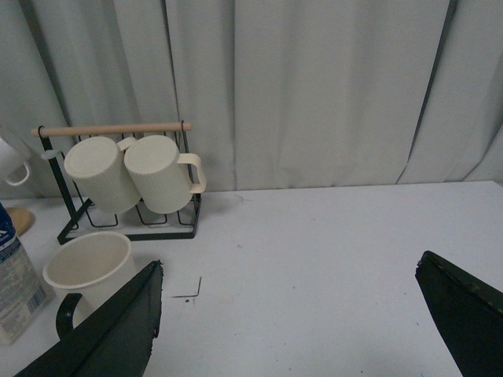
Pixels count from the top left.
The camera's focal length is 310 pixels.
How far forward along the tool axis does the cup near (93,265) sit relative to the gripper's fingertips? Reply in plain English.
Looking down the gripper's axis, the fingertips are behind the cup near (93,265) by 9.0 in.

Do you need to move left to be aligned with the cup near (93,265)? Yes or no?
yes

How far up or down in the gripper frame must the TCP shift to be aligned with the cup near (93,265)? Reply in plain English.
The TCP, moving up or down in the tool frame to center on the cup near (93,265), needs to go 8.6 in down.

